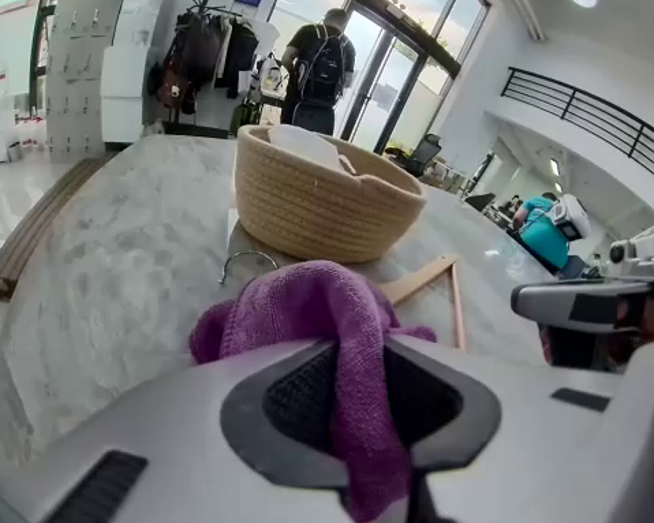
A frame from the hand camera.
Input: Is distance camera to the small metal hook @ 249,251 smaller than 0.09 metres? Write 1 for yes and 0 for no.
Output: 0
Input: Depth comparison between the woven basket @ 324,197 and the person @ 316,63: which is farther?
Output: person
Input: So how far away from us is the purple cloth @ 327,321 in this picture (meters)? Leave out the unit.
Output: 0.106
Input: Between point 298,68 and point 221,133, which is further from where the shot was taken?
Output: point 221,133
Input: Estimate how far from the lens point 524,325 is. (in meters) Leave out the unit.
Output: 0.240
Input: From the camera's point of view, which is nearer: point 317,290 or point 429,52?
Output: point 317,290
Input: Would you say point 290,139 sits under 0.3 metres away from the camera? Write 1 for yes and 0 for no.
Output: 1
